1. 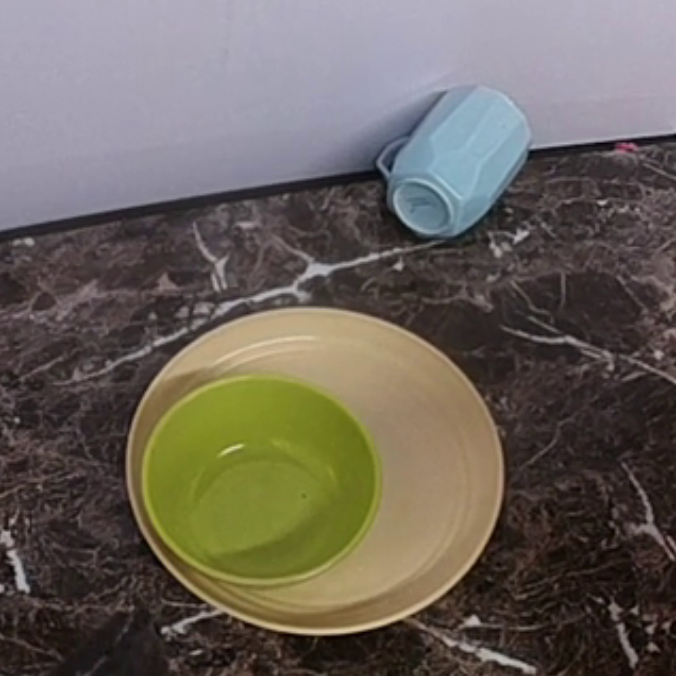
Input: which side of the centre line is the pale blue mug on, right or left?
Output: right
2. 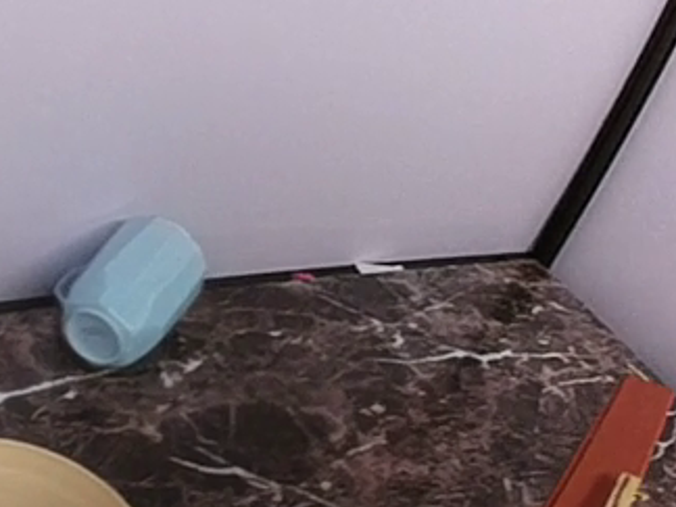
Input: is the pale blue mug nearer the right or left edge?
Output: left
